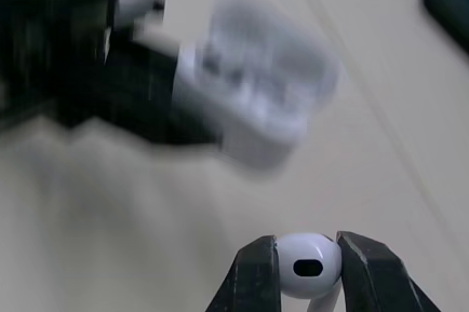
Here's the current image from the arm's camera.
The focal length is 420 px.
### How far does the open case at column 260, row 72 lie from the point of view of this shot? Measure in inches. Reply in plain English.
From the viewpoint of this photo, the open case at column 260, row 72 is 5.8in away.

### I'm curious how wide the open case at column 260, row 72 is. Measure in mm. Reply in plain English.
The open case at column 260, row 72 has a width of 47mm.

